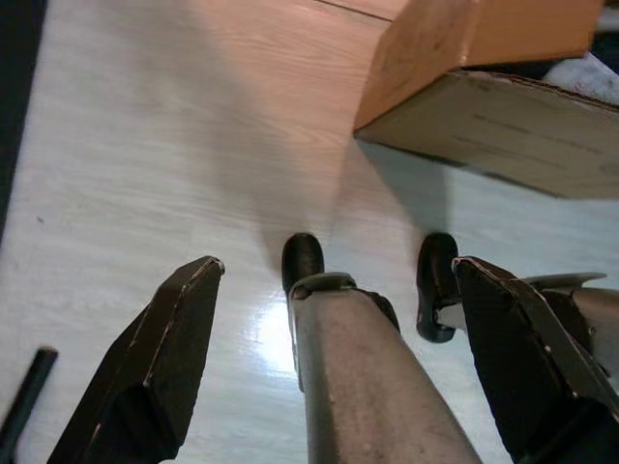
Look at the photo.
Distance from camera to the surface at (557, 360): does it exceed 10cm?

nope

How much distance separates the camera from the surface at (30, 443) in cm?

57.7cm

Please determine how far apart the surface at (542, 62) and the surface at (97, 74) are. Use cm.

59.3cm

What depth would a depth sensor at the camera report for the surface at (97, 74) in cm?

59.1cm

Depth-wise, which is further back, the surface at (423, 272) or the surface at (505, 34)?

the surface at (423, 272)

I want to know how far the surface at (542, 62) is from the camera. Use cm.

29.8cm

